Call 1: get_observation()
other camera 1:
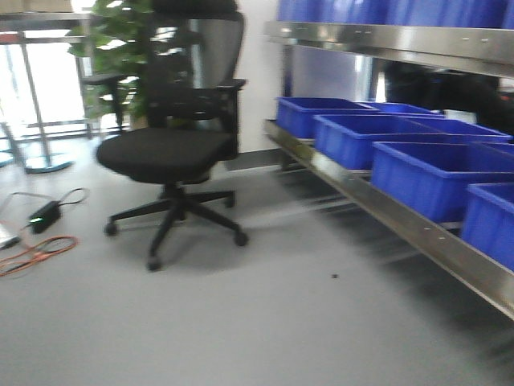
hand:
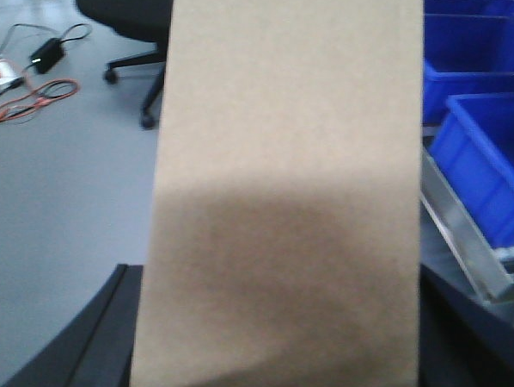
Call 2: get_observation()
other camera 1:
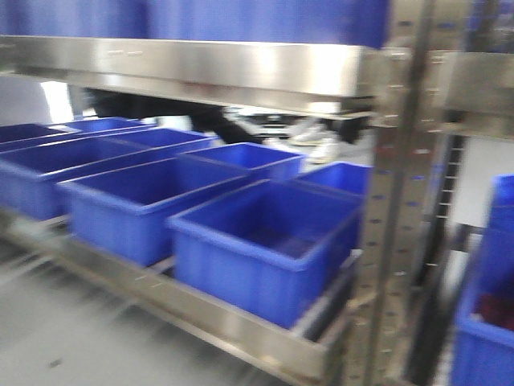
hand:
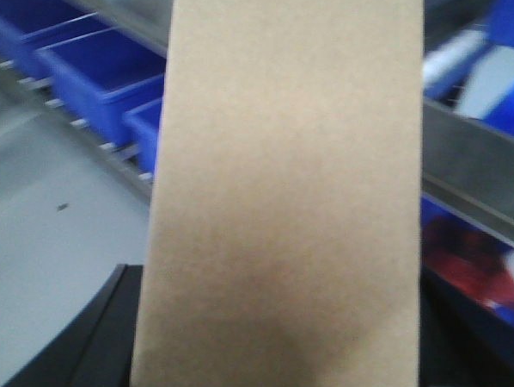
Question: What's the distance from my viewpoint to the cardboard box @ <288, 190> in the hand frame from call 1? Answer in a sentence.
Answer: In camera coordinates, the cardboard box @ <288, 190> in the hand frame from call 1 has a depth of 3.1 in.

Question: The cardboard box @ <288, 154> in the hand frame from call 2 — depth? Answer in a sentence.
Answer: The range from the camera to the cardboard box @ <288, 154> in the hand frame from call 2 is 3.3 in.

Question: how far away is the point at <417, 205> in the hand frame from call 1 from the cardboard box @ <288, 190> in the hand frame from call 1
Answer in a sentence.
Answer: Measured point to point, the cardboard box @ <288, 190> in the hand frame from call 1 and the point at <417, 205> in the hand frame from call 1 are 0.9 in apart.

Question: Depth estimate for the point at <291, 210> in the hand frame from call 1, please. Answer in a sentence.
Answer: Along the camera's viewing axis, the point at <291, 210> in the hand frame from call 1 is 3.1 in out.

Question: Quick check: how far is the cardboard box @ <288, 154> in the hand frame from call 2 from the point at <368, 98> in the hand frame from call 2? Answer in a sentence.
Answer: A string stretched from the cardboard box @ <288, 154> in the hand frame from call 2 to the point at <368, 98> in the hand frame from call 2 would measure 0.8 in.

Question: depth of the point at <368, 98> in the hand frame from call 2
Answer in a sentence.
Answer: The point at <368, 98> in the hand frame from call 2 lies at roughly 3.4 in from the camera.

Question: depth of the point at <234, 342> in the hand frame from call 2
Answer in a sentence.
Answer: The point at <234, 342> in the hand frame from call 2 lies at roughly 3.2 in from the camera.

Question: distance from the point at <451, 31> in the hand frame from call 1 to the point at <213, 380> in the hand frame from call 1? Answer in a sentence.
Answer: Taking depth into account, the point at <451, 31> in the hand frame from call 1 and the point at <213, 380> in the hand frame from call 1 are 57.0 in apart.

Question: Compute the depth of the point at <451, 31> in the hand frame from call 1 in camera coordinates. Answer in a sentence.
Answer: Looking through the camera, the point at <451, 31> in the hand frame from call 1 is about 50.6 in away.

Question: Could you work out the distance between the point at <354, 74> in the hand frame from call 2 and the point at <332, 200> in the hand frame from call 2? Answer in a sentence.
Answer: The direct distance between the point at <354, 74> in the hand frame from call 2 and the point at <332, 200> in the hand frame from call 2 works out to 1.0 in.

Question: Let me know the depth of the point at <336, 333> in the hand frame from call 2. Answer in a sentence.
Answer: The point at <336, 333> in the hand frame from call 2 appears at a camera distance of 3.2 in.

